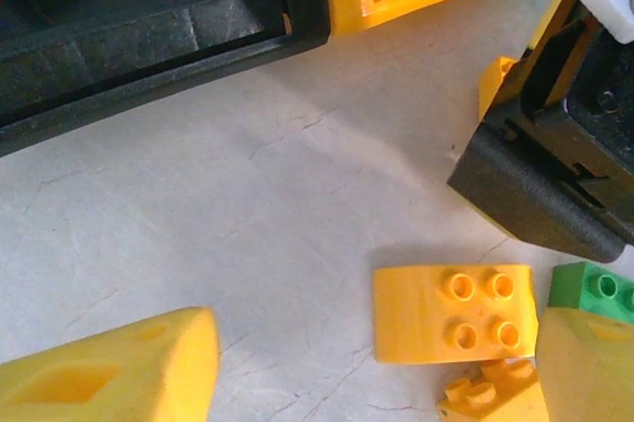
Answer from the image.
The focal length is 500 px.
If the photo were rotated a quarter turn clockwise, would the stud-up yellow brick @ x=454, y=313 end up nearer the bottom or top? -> Bottom
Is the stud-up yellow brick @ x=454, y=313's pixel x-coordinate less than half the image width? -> No
